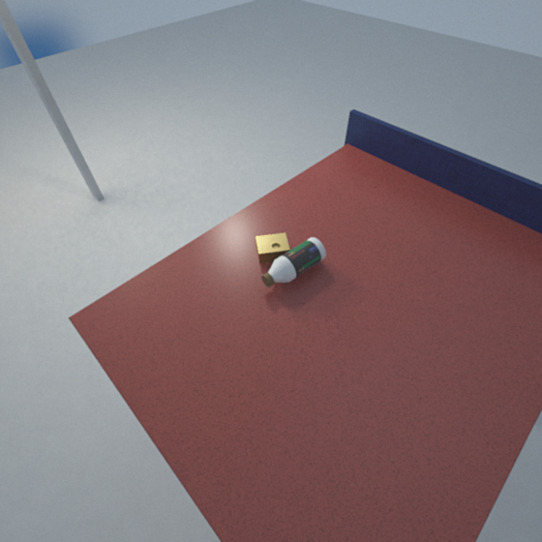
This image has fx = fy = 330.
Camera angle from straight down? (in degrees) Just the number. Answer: 39
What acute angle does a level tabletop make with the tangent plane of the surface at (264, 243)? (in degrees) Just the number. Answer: 0
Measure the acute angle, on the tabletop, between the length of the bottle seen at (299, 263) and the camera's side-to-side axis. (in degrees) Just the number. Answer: 39
